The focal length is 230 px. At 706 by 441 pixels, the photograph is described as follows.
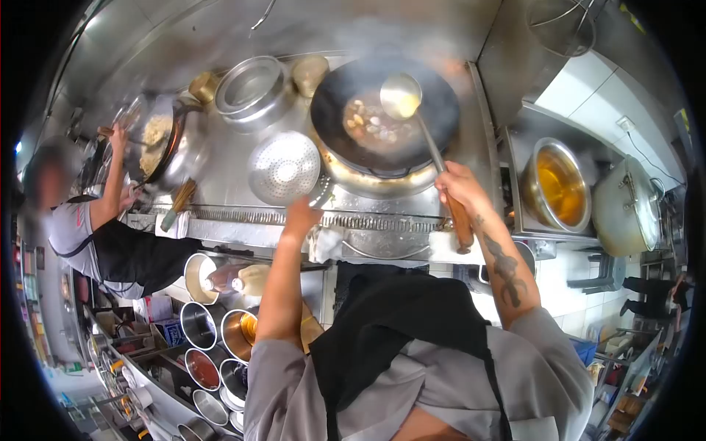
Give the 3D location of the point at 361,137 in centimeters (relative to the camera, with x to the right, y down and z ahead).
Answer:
(2.0, -26.9, 66.0)

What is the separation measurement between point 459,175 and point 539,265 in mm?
1250

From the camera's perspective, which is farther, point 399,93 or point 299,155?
point 299,155

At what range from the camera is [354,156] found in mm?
654

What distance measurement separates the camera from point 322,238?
641 millimetres

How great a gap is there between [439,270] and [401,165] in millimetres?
982

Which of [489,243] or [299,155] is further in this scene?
[299,155]

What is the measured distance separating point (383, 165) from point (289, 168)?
33.3 centimetres

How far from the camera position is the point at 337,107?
2.176 feet

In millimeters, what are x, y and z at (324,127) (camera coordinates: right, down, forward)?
(-94, -301, 648)

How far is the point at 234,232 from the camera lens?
71.9 centimetres

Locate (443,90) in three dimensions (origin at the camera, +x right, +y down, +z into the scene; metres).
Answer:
(0.289, -0.444, 0.608)

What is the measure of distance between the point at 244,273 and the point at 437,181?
0.522m

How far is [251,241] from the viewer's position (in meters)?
0.716

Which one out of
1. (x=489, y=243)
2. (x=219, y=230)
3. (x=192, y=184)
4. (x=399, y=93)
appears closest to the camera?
(x=489, y=243)

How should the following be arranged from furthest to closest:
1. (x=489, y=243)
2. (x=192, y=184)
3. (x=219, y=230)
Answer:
1. (x=192, y=184)
2. (x=219, y=230)
3. (x=489, y=243)

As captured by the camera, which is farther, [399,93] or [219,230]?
[219,230]

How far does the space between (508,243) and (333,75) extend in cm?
69.2

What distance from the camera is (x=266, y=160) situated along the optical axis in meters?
0.739

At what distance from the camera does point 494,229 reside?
334 mm

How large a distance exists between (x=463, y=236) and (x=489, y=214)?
0.204 ft

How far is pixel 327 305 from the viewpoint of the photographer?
1.366 meters

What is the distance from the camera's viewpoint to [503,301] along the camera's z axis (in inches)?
12.94
